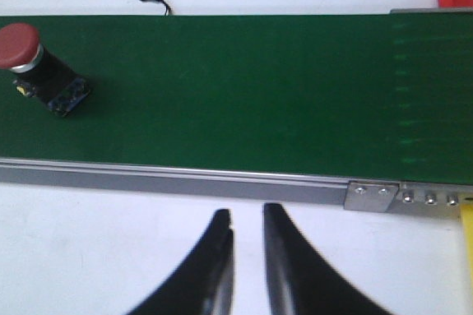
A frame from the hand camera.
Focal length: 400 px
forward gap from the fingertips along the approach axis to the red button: 183 mm
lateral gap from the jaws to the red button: 164 mm left
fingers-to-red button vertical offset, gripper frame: 23 mm up
